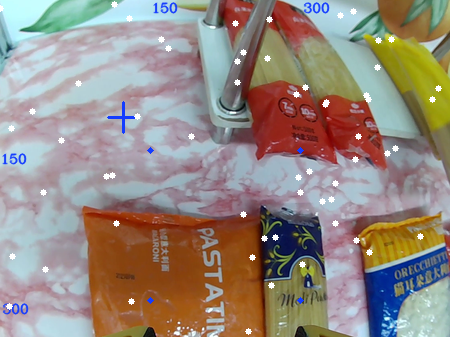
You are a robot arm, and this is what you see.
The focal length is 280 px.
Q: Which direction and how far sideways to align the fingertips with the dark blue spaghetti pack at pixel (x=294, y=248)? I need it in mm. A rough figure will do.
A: 78 to the right
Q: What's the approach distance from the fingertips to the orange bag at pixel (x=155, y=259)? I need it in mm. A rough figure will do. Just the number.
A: 113
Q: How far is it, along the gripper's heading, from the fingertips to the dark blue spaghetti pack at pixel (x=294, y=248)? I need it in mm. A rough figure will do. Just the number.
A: 142
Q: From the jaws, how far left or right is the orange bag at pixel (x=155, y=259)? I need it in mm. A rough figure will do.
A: 46 to the left
